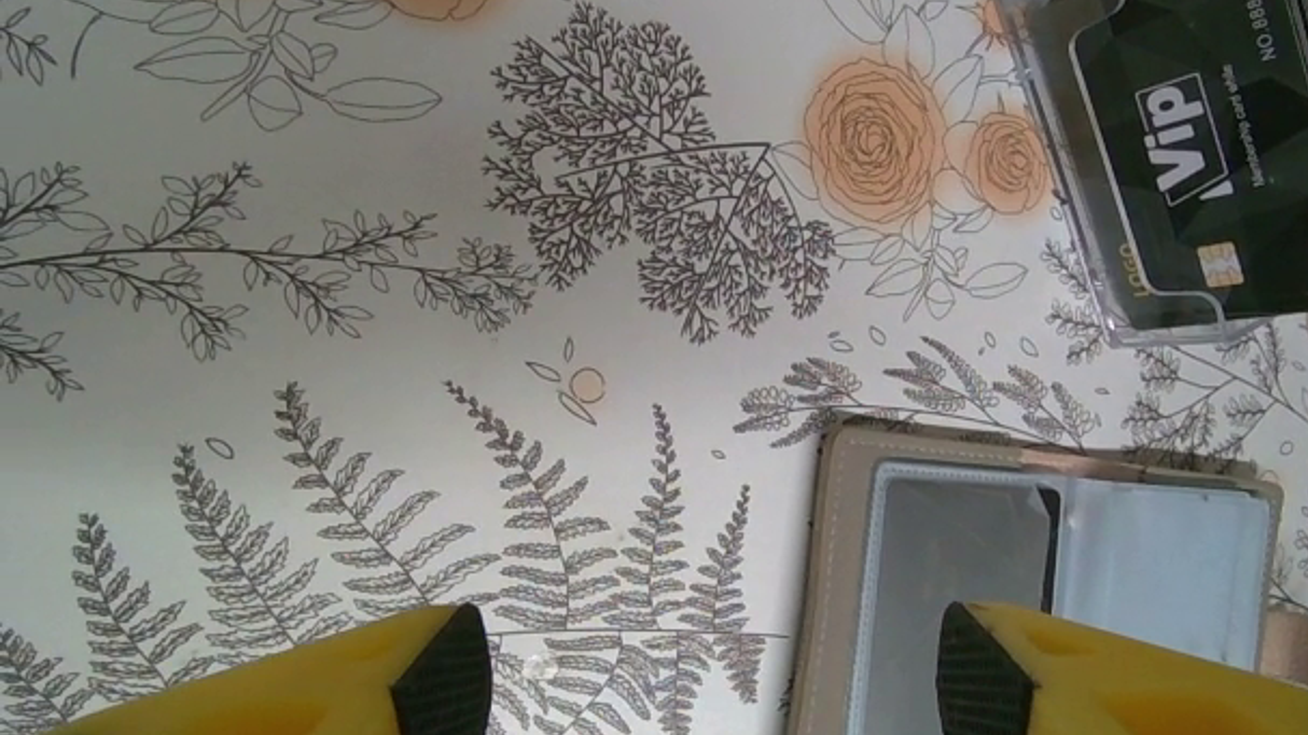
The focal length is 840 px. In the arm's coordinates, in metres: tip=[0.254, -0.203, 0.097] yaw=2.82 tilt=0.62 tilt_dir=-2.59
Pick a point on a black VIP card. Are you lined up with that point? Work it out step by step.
Black VIP card: at (1199, 74)
Going straight down, the gripper lands at: (537, 512)
Error right in the image ≈ 0.148 m
Error up in the image ≈ 0.096 m
Image right, in the arm's axes = (cos(yaw), sin(yaw)) = (cos(2.82), sin(2.82)) = (-0.949, 0.316)
Image up, in the arm's axes = (-sin(yaw), cos(yaw)) = (-0.316, -0.949)
Move = error right * image right + error up * image up = 0.148 * (-0.949, 0.316) + 0.096 * (-0.316, -0.949) = (-0.171, -0.044) m
Target = tip + move = (0.254, -0.203) + (-0.171, -0.044) = (0.083, -0.247) m
Length of the move = sqrt((-0.171)^2 + (-0.044)^2) = 0.177 m
Lined up (within 0.02 m)? 0.177 >= 0.02, so no
